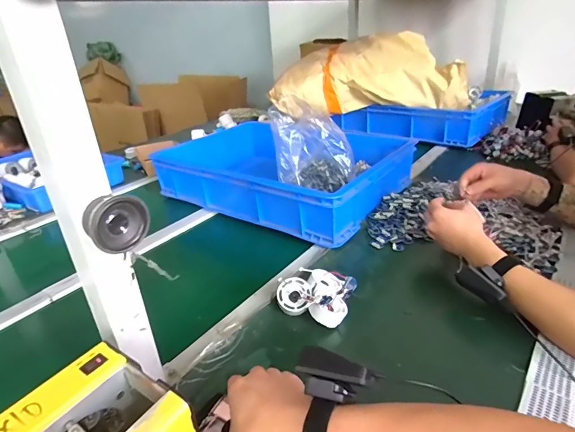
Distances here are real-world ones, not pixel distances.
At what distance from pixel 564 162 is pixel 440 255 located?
653 millimetres

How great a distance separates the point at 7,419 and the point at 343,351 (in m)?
0.390

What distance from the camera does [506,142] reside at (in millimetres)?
1139

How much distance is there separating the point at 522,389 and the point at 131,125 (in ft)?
8.846

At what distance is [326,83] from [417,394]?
107.2 cm

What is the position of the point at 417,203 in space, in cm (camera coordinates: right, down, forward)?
(29.8, -2.9, 84.3)

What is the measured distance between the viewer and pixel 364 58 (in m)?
1.301

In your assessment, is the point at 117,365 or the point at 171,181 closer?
the point at 117,365

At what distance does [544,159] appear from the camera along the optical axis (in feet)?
3.677

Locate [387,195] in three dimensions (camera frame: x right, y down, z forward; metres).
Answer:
(0.241, -0.050, 0.883)

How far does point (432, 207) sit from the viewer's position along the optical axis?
0.663 metres

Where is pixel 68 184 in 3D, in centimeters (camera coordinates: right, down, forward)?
(-19.1, -2.7, 32.2)

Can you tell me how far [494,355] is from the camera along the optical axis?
50.2 cm

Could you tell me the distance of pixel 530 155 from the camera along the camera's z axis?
1125 millimetres

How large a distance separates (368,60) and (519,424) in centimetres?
124.5

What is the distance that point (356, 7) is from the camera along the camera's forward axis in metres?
1.879

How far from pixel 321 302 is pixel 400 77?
3.213 ft

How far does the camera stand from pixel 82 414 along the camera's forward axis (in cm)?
31.5

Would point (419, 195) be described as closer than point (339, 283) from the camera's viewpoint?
No

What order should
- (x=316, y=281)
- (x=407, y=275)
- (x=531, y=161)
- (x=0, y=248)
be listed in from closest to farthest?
(x=316, y=281) < (x=407, y=275) < (x=0, y=248) < (x=531, y=161)

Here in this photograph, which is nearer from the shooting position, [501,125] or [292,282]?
[292,282]

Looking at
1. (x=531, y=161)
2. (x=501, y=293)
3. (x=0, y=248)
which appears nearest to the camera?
(x=501, y=293)

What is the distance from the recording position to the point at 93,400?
1.067ft
